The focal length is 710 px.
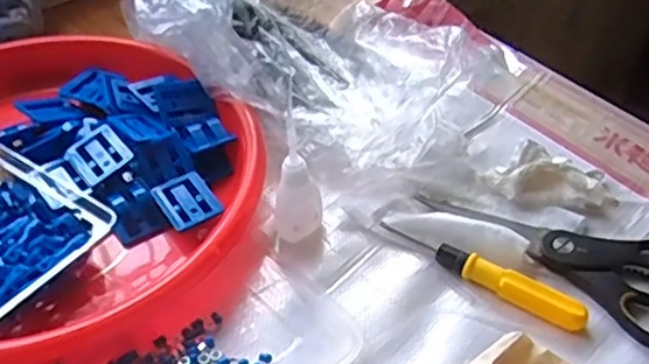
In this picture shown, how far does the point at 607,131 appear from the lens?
56.4 cm

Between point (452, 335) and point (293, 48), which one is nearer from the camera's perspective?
point (452, 335)

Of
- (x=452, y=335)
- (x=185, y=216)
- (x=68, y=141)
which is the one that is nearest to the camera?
(x=452, y=335)

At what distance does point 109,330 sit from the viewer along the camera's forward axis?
16.94 inches

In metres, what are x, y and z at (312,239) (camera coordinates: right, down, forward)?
(-0.008, 0.040, 0.495)

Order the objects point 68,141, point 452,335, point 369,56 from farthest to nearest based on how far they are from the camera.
point 369,56
point 68,141
point 452,335

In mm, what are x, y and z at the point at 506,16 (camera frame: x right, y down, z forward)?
(370, -337, 1428)

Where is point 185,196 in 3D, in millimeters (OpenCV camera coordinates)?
(-96, 10, 497)

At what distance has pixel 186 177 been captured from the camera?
1.667 ft

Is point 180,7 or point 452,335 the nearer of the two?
point 452,335

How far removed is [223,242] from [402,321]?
122 mm

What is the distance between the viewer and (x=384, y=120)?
527 millimetres

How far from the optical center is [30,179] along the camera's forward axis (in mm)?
487

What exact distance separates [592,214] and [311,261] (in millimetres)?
205

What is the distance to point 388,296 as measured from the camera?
0.450 m

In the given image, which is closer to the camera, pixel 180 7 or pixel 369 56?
pixel 180 7

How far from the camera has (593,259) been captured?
456mm

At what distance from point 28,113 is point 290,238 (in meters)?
0.230

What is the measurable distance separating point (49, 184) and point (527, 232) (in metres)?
0.323

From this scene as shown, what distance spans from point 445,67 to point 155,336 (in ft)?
0.908

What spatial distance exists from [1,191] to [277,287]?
0.204 m

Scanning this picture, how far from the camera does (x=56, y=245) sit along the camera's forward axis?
462 mm
